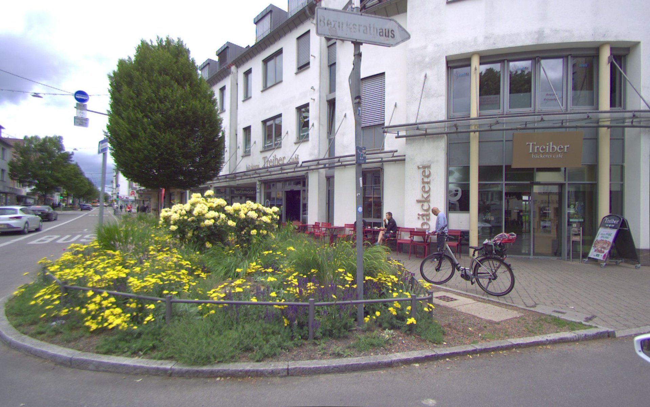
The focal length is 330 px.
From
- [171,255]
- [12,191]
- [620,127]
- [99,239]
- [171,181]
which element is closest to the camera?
[171,255]

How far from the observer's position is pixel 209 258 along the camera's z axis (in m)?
5.70

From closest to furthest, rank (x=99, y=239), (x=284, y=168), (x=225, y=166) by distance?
(x=99, y=239) < (x=284, y=168) < (x=225, y=166)

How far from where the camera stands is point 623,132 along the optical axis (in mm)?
10103

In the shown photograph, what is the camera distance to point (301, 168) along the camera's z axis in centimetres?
1524

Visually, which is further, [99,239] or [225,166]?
[225,166]

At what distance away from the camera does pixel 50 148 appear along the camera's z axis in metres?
44.8

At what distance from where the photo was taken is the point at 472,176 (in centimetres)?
1053

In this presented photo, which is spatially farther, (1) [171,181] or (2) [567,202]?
(1) [171,181]

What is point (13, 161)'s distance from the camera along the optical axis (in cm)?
4281

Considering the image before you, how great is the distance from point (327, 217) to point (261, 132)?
673 centimetres

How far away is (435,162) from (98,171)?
927 centimetres

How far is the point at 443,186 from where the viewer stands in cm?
1122

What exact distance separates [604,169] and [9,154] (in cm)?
6504

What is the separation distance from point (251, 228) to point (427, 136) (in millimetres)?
6796

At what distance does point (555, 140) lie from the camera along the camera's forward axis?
973 cm

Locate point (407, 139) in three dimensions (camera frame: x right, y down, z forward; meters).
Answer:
(2.70, -2.17, 11.31)

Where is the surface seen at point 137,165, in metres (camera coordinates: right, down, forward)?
(-7.61, -1.57, 13.39)

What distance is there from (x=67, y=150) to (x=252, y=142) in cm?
4550

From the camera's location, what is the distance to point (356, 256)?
459 cm

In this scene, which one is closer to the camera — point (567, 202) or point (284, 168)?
point (567, 202)

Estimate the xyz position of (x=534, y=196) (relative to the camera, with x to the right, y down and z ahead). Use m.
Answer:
(7.57, -0.32, 12.21)

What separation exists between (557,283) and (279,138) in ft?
42.8
